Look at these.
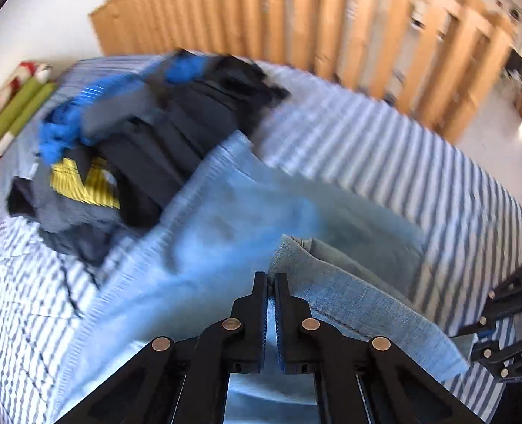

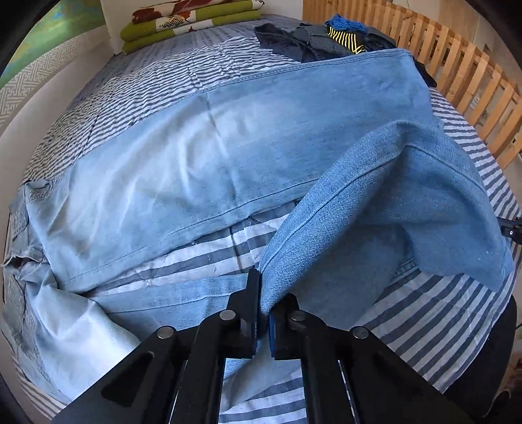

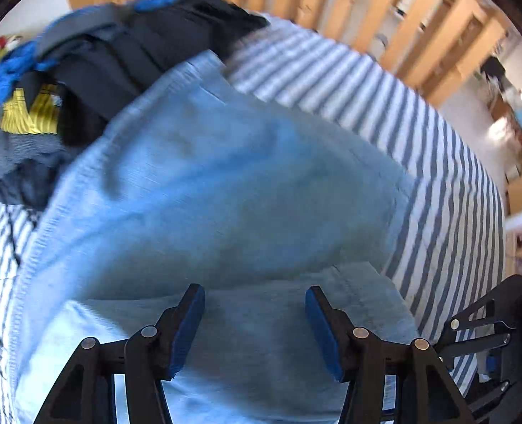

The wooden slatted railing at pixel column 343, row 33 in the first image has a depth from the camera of 35 cm.
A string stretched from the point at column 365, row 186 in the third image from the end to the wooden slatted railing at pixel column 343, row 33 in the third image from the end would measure 35 cm.
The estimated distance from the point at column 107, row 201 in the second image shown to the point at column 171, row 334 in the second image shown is 23 cm.
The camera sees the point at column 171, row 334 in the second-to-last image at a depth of 6 cm.
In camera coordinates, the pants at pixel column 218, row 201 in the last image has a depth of 17 cm.
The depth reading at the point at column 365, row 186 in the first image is 28 cm.
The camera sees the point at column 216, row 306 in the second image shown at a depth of 16 cm.
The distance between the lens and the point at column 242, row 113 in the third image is 19 cm.
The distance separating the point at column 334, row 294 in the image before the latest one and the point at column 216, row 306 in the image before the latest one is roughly 10 cm.
